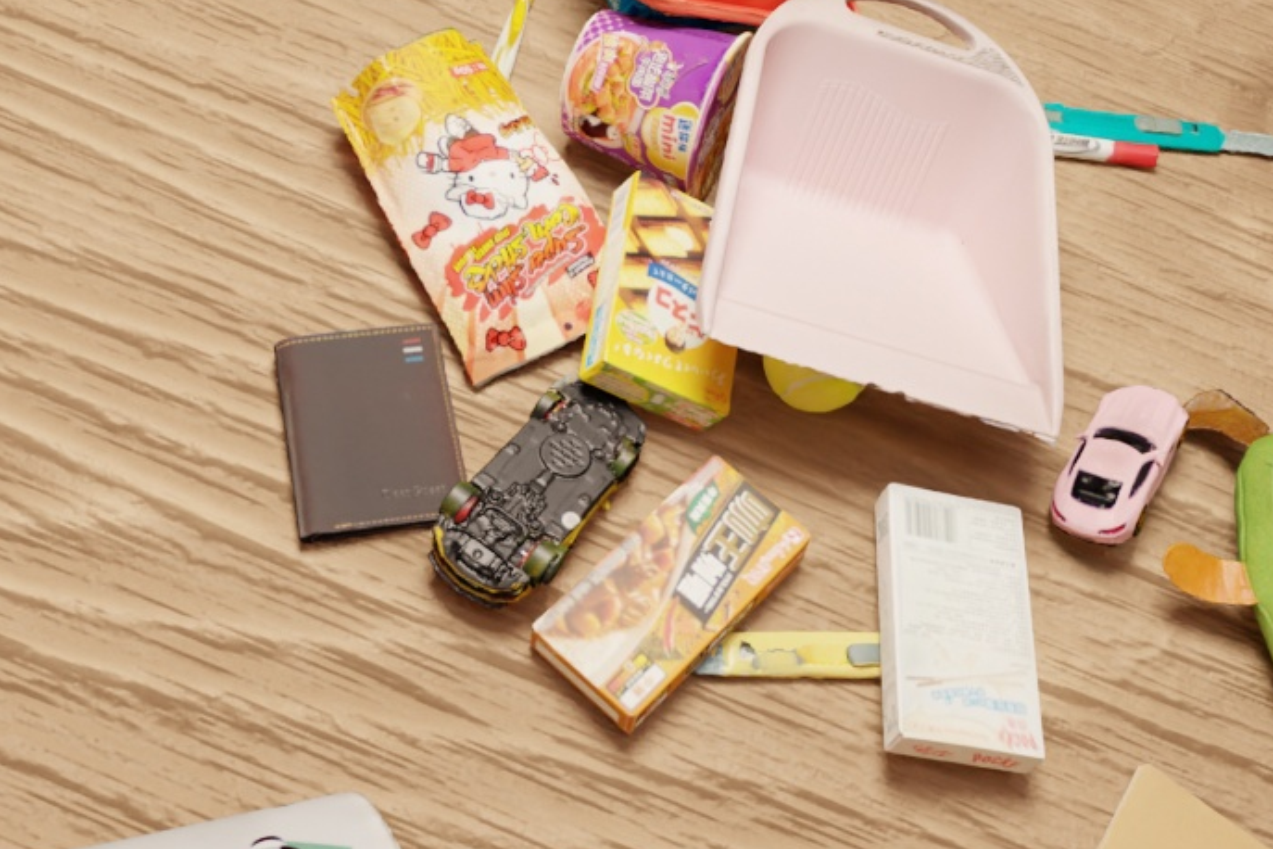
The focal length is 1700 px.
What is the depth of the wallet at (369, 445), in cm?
95.9
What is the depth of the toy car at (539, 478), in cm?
94.6
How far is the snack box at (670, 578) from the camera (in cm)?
93.5
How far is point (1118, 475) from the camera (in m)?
1.00
